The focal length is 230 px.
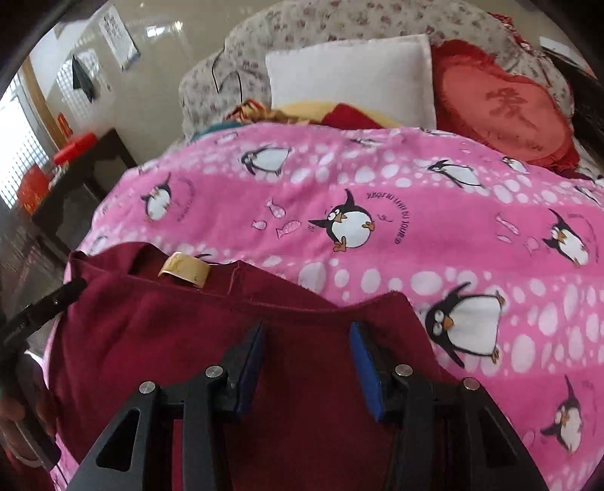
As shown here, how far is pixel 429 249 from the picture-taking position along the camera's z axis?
5.09 inches

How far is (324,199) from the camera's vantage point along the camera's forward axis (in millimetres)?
185

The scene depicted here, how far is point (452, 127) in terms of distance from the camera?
37.0 centimetres

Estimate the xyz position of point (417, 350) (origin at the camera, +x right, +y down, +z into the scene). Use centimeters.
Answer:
(5.4, 3.9, 9.7)

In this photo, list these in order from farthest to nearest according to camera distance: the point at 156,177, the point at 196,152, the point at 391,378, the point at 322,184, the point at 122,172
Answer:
the point at 122,172 > the point at 196,152 > the point at 156,177 > the point at 322,184 > the point at 391,378

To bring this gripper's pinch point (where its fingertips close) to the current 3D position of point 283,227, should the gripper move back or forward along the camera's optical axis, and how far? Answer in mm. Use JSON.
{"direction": "forward", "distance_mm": 53}

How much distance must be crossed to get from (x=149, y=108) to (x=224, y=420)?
4.935 ft

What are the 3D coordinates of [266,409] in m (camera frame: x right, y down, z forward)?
(-0.018, 0.066, 0.094)

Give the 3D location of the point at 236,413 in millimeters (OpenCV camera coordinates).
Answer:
(-22, 47, 62)

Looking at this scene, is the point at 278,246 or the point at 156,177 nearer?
the point at 278,246

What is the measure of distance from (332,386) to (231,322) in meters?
0.064

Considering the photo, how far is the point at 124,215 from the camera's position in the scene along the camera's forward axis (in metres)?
0.201

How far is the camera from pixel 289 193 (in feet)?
0.646

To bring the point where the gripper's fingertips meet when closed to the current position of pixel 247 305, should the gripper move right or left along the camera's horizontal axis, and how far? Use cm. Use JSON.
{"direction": "left", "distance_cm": 3.2}

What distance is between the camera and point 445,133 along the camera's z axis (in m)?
0.229

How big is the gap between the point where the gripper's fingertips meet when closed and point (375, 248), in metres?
0.067

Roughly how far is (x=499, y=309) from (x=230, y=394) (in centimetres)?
14.3

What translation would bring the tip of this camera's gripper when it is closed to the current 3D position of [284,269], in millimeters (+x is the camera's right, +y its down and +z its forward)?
(-14, -35, 23)

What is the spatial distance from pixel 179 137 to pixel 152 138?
0.238 m

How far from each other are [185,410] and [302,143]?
0.253 m

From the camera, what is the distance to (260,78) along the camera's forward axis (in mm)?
481

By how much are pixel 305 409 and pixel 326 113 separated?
1.462ft

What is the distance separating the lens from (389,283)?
12.7 cm

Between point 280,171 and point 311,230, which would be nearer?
point 311,230

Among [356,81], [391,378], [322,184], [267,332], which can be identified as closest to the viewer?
[391,378]

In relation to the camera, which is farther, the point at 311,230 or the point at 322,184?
the point at 322,184

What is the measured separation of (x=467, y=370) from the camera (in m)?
0.089
